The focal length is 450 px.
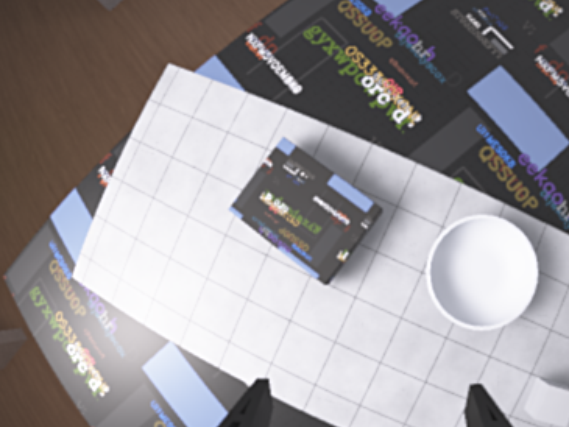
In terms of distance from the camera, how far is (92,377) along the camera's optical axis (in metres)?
0.48

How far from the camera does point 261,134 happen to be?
0.47m

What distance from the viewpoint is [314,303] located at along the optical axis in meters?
0.43

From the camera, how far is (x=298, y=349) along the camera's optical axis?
431mm

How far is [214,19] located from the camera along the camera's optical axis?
4.558ft

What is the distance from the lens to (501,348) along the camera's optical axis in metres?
0.39

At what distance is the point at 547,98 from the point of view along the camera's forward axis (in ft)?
1.34

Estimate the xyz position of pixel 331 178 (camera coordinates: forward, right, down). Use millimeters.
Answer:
(410, 43, -32)

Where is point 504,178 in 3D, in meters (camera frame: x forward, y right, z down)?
(0.408, 0.219, -0.037)

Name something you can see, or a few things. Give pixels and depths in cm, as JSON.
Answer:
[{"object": "cube", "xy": [551, 402], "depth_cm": 33.5}, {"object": "box", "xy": [306, 211], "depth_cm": 41.1}, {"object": "bowl", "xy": [482, 271], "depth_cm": 39.7}]

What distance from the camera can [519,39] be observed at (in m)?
0.42
